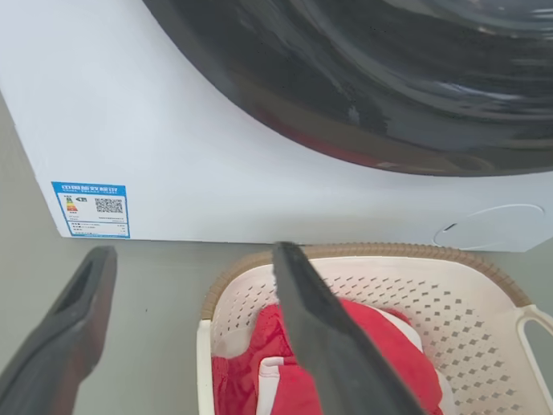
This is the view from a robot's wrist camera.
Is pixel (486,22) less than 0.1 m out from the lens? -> No.
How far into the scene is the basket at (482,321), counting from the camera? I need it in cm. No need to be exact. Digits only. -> 40
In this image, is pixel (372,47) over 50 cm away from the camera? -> No.
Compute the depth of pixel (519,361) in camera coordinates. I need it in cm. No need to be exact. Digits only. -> 39
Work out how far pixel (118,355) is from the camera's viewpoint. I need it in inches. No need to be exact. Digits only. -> 16
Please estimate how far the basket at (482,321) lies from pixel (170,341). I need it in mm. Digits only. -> 307
